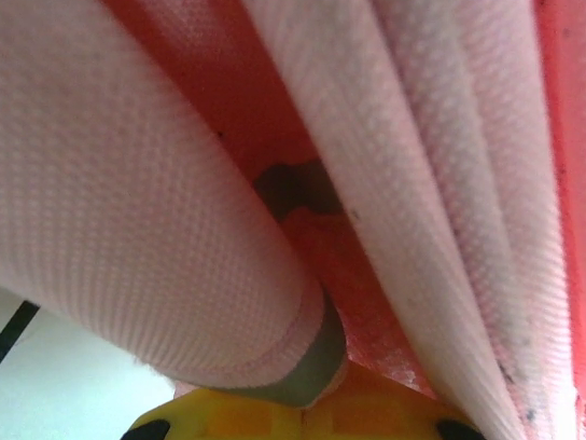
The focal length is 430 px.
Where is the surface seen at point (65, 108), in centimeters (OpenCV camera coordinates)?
(-2.3, -1.1, 4.3)

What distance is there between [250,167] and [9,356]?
7.0 centimetres

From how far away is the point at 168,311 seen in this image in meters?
0.054

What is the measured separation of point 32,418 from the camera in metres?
0.097

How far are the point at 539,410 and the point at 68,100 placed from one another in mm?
80

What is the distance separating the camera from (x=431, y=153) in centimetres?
5.1

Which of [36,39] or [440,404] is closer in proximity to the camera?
[36,39]

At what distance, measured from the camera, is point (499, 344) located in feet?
0.205

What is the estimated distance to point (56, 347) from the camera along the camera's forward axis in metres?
0.099

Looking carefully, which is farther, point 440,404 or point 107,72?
point 440,404

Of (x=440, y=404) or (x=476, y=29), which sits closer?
(x=476, y=29)

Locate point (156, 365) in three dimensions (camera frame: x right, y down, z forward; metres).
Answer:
(-0.019, 0.020, 0.059)

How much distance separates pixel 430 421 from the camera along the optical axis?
6.4cm

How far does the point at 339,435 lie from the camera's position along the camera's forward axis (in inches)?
2.39

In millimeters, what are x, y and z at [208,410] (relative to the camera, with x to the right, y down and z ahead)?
(-13, 30, 67)

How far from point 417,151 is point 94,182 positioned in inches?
1.44

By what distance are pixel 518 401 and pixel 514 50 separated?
0.172 ft

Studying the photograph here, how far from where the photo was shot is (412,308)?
6.1 centimetres

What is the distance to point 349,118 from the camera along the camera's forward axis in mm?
48

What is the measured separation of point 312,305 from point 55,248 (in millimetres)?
34
